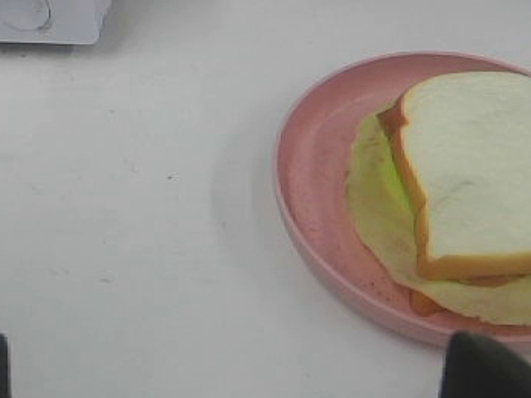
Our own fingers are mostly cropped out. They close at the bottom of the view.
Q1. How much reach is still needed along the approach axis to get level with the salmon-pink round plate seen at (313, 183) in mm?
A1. 320 millimeters.

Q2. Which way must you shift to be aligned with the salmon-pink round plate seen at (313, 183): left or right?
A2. Right.

